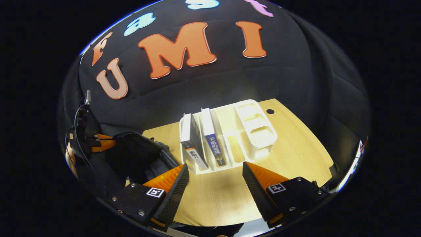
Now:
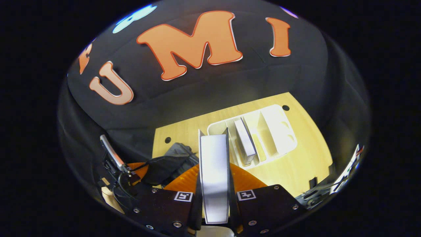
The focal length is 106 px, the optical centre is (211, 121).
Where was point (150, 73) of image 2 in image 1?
[143, 72]
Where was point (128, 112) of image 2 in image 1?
[121, 107]
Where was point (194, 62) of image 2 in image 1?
[176, 64]
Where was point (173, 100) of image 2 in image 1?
[159, 99]
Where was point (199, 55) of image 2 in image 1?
[179, 58]
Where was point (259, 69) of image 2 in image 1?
[235, 71]
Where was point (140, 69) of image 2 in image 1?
[137, 68]
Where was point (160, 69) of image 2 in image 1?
[151, 69]
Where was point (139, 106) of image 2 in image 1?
[132, 102]
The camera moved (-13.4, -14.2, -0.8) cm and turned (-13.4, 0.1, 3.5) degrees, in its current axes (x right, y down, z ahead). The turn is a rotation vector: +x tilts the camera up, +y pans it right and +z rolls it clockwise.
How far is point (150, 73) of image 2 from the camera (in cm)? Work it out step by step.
Match in image 1: (143, 72)
Lens distortion: too large to triangulate
Depth by eye ≈ 37.3 cm
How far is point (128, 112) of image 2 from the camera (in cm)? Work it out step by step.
Match in image 1: (121, 107)
Lens distortion: too large to triangulate
Depth by eye ≈ 54.5 cm
